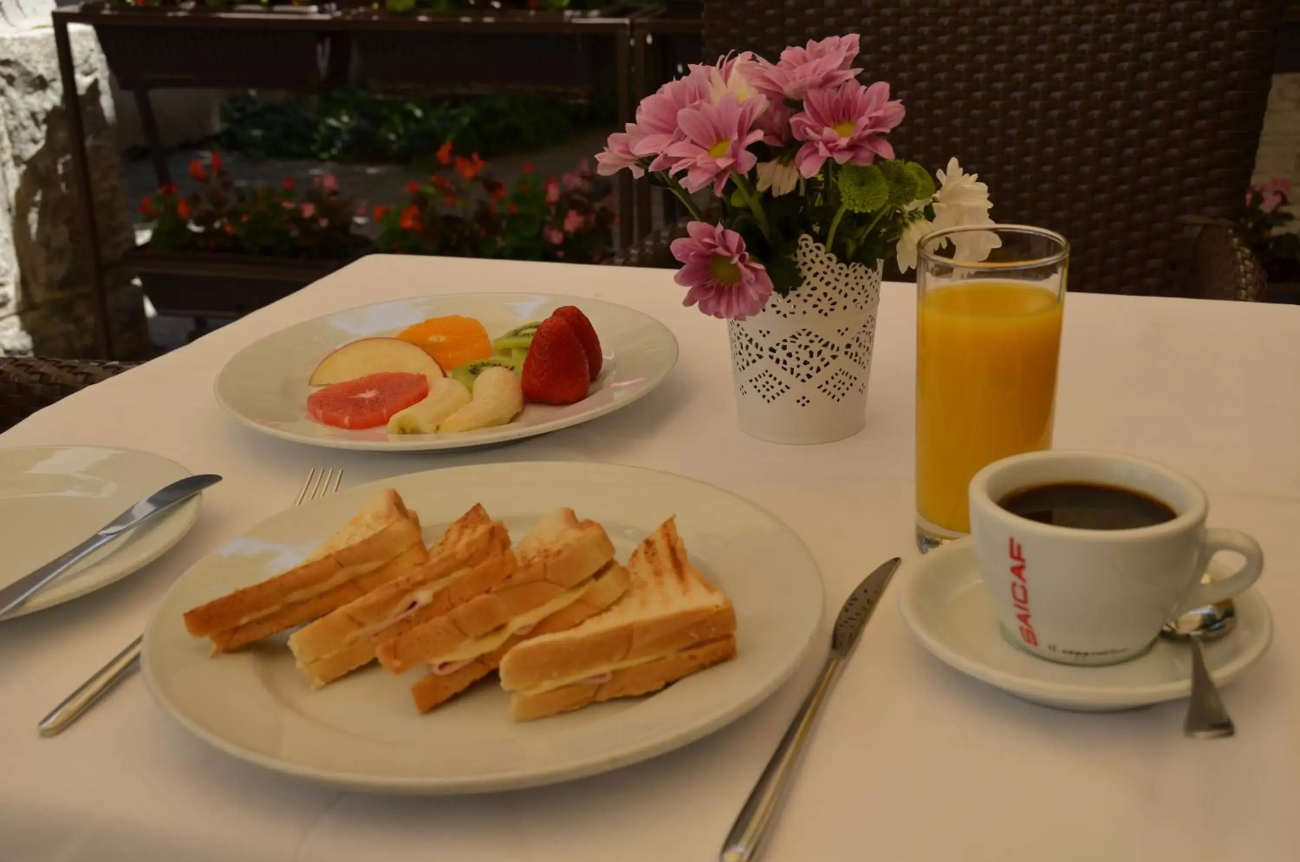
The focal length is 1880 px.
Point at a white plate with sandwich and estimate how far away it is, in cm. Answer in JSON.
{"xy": [486, 629], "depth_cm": 71.1}
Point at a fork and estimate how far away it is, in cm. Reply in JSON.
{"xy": [133, 651], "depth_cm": 76.2}
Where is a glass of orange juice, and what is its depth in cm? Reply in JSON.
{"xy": [982, 360], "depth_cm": 82.4}
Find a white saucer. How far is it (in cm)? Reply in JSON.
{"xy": [1052, 684], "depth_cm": 68.3}
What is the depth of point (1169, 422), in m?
0.965
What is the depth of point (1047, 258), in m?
0.812
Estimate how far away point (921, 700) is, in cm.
71.8
